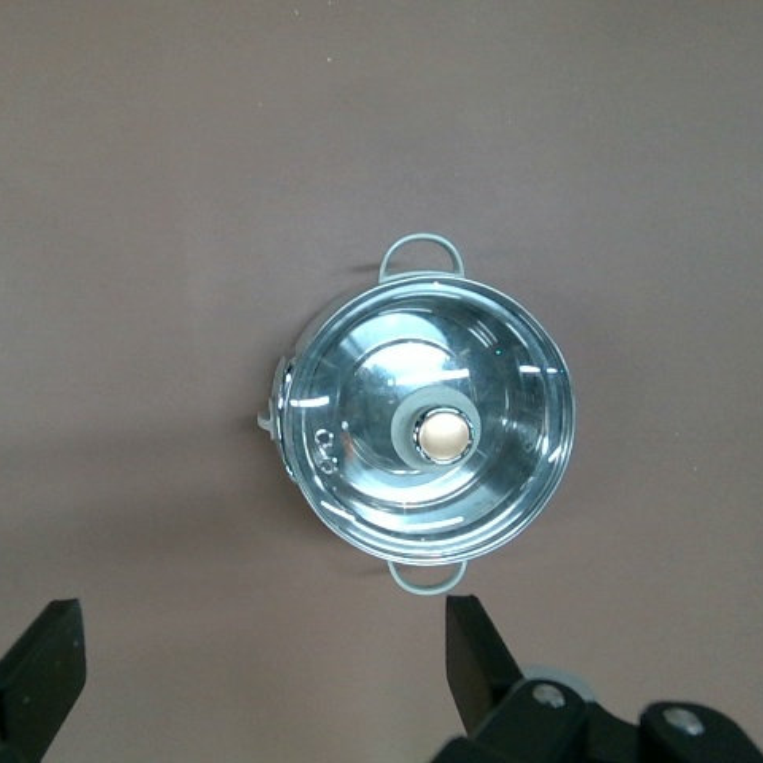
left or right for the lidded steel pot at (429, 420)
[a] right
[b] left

[a] right

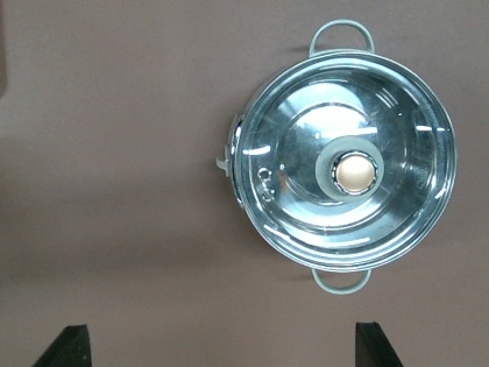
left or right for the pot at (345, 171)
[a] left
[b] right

[b] right

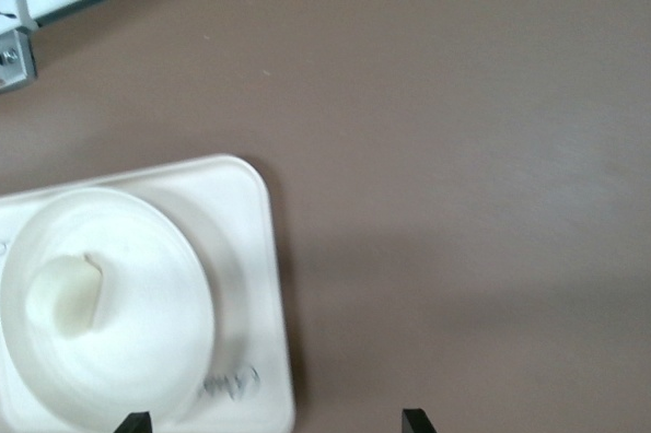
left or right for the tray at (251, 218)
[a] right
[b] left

[b] left

